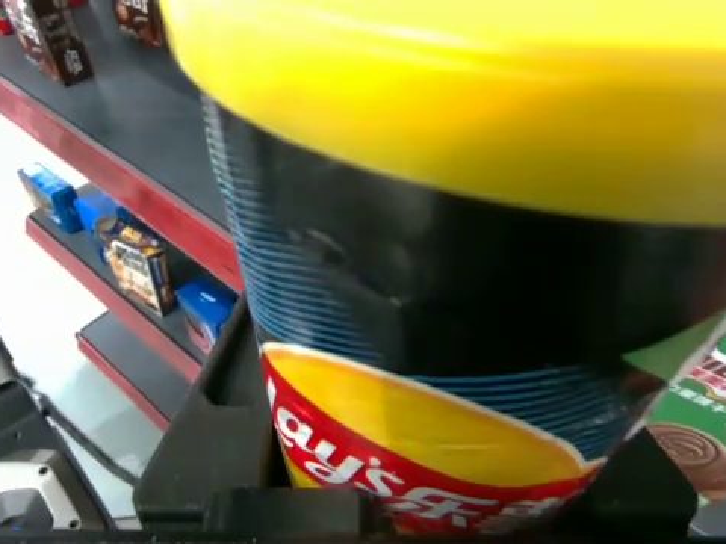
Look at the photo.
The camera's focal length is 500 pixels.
- Can you estimate how far the surface at column 130, row 114 is from the surface at column 133, row 173? In mm, please. Roughly is fine.
- 104 mm or so.
- Does the surface at column 133, row 173 fall at a range of less than 200 mm from the camera? Write 1 for yes and 0 for no.
- 0
- In terms of depth, which comes first from the camera: the surface at column 91, row 423 or the surface at column 206, row 253?
- the surface at column 206, row 253
- I need to know: is the surface at column 182, row 91 nearer the camera than the surface at column 304, row 417 is? Write 1 for yes and 0 for no.
- 0
- I need to know if the surface at column 130, row 114 is closer than 280 mm to the camera. Write 1 for yes and 0 for no.
- 0
- In this image, is the surface at column 214, row 238 over 200 mm away from the camera? Write 1 for yes and 0 for no.
- 1
- How far is it from the surface at column 91, row 423 over to the surface at column 304, row 417? In mm, please. Roughly is fine.
- It comes to 1443 mm.
- Find the distance between the surface at column 214, row 238 and the surface at column 206, row 253. In mm, please. Roughly is fine.
- It's about 28 mm.
